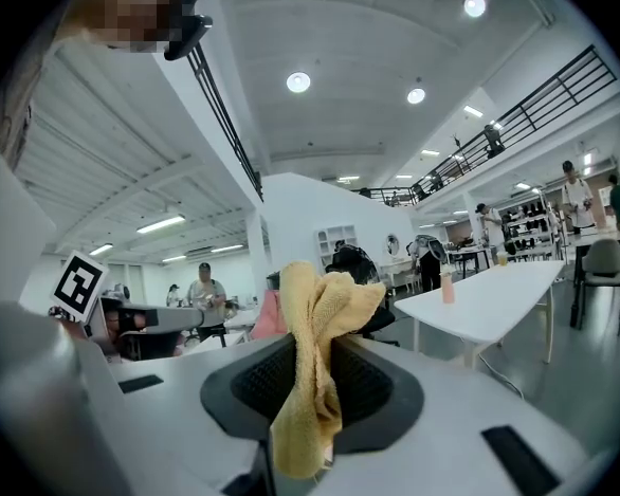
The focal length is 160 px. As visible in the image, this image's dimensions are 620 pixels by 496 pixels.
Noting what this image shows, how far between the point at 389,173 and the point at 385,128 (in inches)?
79.33

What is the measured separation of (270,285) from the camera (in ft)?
8.259

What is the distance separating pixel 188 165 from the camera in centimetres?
152.4

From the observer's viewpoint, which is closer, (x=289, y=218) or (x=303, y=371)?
(x=303, y=371)

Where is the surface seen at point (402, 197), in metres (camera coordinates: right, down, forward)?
(3.982, -2.219, 6.122)

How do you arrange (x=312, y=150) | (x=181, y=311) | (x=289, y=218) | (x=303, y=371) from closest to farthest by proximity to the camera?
1. (x=303, y=371)
2. (x=181, y=311)
3. (x=289, y=218)
4. (x=312, y=150)

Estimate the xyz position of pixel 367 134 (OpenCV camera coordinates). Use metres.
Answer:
(2.186, -4.408, 5.219)

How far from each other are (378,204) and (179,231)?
5156 mm

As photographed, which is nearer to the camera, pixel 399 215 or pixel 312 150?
pixel 399 215

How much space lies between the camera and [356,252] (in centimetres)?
181.1

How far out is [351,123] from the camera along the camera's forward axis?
463.5cm

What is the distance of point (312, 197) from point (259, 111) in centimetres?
293.9

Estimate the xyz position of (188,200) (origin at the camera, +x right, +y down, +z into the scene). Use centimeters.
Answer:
(-213.9, -83.9, 240.1)

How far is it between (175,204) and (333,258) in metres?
2.893

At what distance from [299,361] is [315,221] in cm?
385.4

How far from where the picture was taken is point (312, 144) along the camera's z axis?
5417 millimetres

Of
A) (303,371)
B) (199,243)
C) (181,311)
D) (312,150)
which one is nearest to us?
(303,371)

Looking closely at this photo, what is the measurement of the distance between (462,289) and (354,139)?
21.620 ft

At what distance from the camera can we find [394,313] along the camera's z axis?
95.04 inches

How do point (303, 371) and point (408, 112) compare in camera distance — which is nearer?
point (303, 371)

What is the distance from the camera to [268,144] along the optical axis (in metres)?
4.953

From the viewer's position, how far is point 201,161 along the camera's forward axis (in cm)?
153.3

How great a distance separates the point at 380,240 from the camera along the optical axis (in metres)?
3.977
